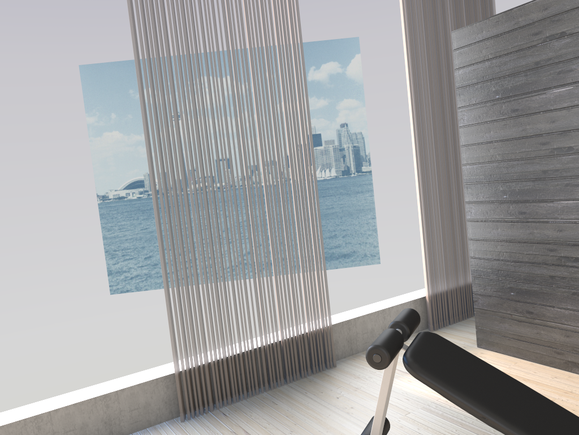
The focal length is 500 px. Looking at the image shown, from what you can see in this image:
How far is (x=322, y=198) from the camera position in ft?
107

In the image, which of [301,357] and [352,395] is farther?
[301,357]

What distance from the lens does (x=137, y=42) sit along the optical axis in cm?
271

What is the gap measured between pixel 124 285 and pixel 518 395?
33.2 meters

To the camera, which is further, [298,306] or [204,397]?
[298,306]

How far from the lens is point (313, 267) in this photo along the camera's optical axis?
3298mm

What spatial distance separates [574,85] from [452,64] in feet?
4.64

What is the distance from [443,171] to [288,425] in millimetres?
2289

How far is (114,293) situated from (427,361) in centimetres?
3344

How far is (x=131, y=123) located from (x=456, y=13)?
1197 inches

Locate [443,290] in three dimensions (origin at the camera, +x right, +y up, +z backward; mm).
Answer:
(1220, -582, -3984)

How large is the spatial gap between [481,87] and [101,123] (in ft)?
105

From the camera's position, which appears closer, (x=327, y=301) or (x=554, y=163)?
(x=554, y=163)

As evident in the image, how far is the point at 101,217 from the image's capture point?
32216 mm

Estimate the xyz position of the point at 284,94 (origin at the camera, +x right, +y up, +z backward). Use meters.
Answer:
(-0.03, 0.78, -3.17)

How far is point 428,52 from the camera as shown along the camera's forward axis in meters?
3.86

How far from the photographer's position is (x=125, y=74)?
3162 centimetres

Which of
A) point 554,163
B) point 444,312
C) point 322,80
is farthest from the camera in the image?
point 322,80

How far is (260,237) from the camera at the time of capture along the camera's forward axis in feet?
107

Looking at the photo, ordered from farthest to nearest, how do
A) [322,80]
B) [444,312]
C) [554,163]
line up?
1. [322,80]
2. [444,312]
3. [554,163]

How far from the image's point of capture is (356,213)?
32.8 m

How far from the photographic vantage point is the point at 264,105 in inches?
122

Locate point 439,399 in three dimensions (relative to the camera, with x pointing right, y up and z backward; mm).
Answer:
(828, -1003, -2776)
